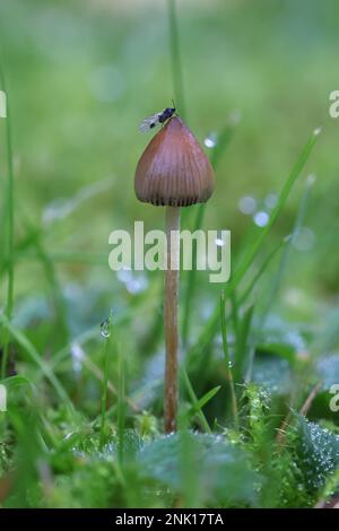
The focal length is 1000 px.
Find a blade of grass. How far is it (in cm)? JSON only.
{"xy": [198, 225], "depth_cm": 18.8}
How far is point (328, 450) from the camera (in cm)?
15.0
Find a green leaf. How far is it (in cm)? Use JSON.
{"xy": [206, 464], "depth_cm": 13.8}
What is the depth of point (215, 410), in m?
0.191
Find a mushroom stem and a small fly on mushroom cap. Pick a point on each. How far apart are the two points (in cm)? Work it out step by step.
Mushroom stem: at (171, 318), depth ≈ 16.5 cm
Small fly on mushroom cap: at (157, 119), depth ≈ 15.9 cm
Gap across the image ≈ 3.2 cm
Depth gap = 16.5 − 15.9 = 0.6 cm
Straight-line distance = √(gap across the image² + depth gap²) = √(3.2² + 0.6²) = 3.3 cm
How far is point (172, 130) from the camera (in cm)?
15.5
